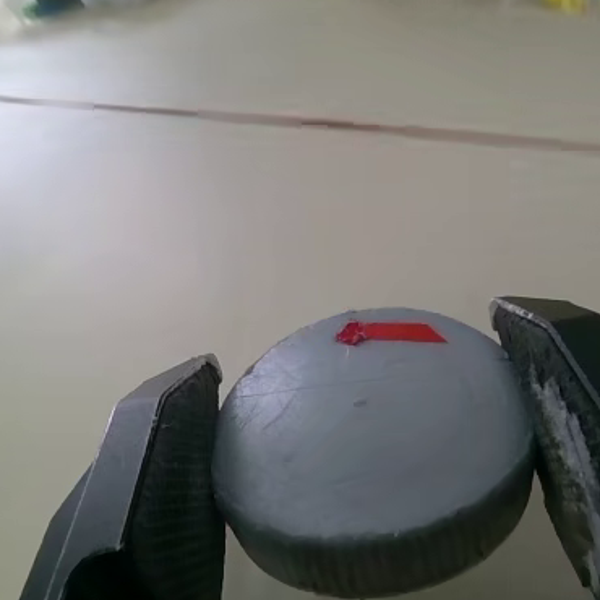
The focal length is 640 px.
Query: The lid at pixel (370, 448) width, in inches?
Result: Approximately 1.7 in.
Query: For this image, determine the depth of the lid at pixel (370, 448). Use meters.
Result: Approximately 0.082 m.
